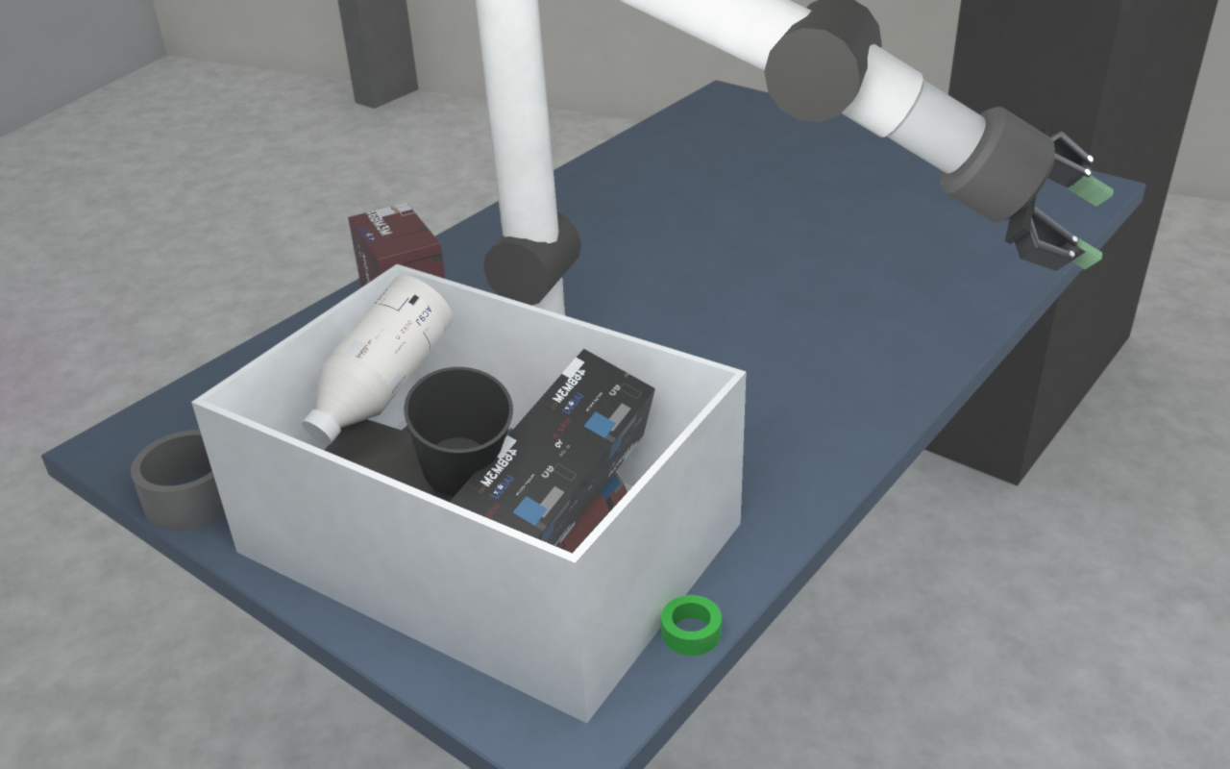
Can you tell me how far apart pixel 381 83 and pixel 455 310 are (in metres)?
3.100

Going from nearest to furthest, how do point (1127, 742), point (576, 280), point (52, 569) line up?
point (576, 280) → point (1127, 742) → point (52, 569)

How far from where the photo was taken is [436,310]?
3.398ft

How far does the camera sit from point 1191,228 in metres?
3.144

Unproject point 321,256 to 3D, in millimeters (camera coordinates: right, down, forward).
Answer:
(-797, -348, 3183)

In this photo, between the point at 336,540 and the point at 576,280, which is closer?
the point at 336,540

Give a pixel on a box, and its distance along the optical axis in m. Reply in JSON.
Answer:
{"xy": [562, 451], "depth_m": 0.939}

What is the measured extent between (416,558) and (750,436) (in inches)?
16.01

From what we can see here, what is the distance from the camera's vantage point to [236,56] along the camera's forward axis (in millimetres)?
4400

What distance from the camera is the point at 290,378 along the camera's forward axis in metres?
1.054

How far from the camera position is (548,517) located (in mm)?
899

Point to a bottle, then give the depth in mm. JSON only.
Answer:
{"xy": [378, 357], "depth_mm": 996}

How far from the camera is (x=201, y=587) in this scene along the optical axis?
2166mm

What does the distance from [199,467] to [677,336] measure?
0.531m

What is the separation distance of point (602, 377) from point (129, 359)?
214.1 cm

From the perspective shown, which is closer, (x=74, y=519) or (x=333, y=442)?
(x=333, y=442)

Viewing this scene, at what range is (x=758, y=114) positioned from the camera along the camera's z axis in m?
1.844

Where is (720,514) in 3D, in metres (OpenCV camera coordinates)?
(0.092, 0.114, 1.023)

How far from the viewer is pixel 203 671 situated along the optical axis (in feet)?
6.567
